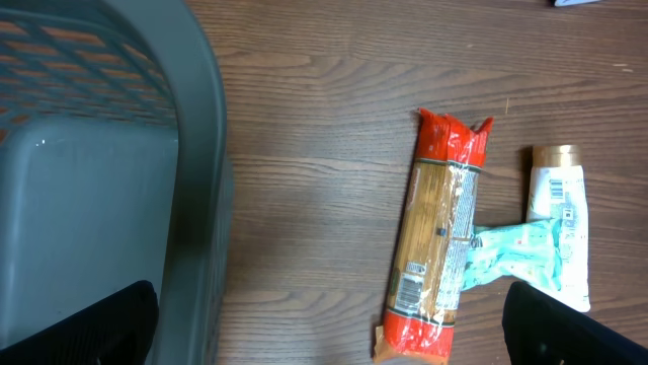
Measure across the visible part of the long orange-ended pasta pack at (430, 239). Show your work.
True span ≈ 7.7 cm
Opposite edges: (400, 234), (468, 246)
Span in pixels = √((468 - 400)² + (246 - 234)²) = 69 px
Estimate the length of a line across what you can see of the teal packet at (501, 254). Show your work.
True span ≈ 10.7 cm
Opposite edges: (468, 254), (559, 254)
Span in pixels = 559 - 468 = 91 px
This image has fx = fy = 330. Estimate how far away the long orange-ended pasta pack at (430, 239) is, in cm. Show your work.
Distance = focal length × true span / span in pixels = 330 × 7.7 / 69 = 36.8 cm
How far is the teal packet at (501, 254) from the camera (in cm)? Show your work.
Distance = focal length × true span / span in pixels = 330 × 10.7 / 91 = 38.8 cm
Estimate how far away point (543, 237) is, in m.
0.384
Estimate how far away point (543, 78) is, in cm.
42.0
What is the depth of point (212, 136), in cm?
13.0
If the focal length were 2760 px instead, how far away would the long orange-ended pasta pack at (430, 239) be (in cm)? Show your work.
Distance = focal length × true span / span in pixels = 2760 × 7.7 / 69 = 308.0 cm
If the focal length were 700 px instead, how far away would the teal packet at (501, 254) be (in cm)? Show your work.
Distance = focal length × true span / span in pixels = 700 × 10.7 / 91 = 82.3 cm
